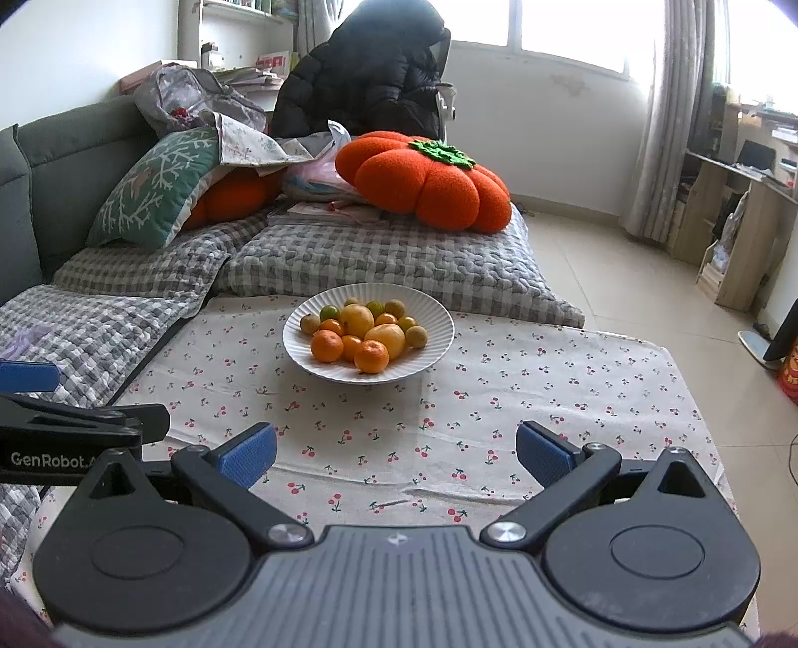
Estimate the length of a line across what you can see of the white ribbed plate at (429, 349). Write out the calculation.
Real size ≈ 21.3 cm
Edge pixels: (282, 333), (455, 333)
Size in pixels = 455 − 282 = 173 px
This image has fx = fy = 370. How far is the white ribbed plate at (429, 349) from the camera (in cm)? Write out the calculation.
Depth = focal length × real size / size in pixels = 370 × 21.3 / 173 = 45.6 cm
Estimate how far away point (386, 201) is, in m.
0.619
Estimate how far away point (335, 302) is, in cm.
52.1
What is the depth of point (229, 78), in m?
1.156
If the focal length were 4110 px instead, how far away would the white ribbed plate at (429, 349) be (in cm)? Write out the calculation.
Depth = focal length × real size / size in pixels = 4110 × 21.3 / 173 = 506.0 cm
